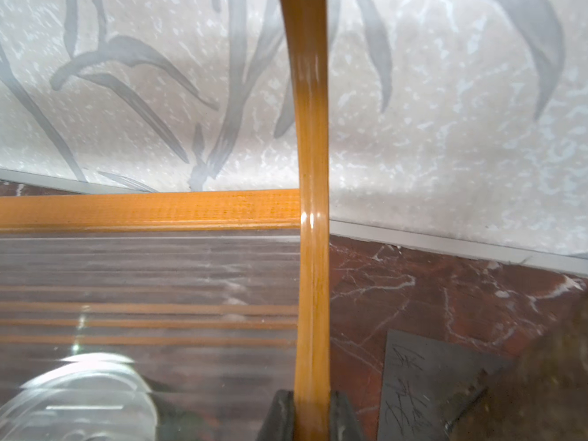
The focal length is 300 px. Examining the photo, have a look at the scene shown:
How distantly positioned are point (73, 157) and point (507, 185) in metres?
0.565

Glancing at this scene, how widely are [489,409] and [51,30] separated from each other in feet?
1.569

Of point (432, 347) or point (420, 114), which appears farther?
point (420, 114)

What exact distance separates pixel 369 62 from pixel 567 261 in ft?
0.955

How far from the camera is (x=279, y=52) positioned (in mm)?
273

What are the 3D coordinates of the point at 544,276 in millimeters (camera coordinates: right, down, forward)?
(254, 53, 285)

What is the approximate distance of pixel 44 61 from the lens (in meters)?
0.354

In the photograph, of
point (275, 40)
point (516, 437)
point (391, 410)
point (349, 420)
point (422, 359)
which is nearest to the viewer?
point (349, 420)

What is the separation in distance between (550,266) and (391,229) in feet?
0.559

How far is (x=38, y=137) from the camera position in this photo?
44.8cm

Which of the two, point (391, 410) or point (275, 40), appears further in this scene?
point (275, 40)

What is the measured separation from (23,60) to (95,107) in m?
0.081

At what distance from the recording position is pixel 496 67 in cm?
23.0

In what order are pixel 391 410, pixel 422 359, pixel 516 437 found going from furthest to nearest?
1. pixel 422 359
2. pixel 391 410
3. pixel 516 437

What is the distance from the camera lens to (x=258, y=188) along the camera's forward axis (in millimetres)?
391

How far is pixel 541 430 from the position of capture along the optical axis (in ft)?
0.379

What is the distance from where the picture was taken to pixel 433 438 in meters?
0.210

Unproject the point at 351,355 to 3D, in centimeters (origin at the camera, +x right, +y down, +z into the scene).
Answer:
(5.2, 11.2, 25.9)

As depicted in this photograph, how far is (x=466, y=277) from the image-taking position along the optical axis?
0.295m

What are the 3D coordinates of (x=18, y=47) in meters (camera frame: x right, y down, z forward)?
(-0.303, -0.177, 0.352)

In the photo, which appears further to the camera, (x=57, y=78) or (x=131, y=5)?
(x=57, y=78)

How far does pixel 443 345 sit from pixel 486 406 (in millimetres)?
102

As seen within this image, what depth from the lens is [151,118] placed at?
367mm
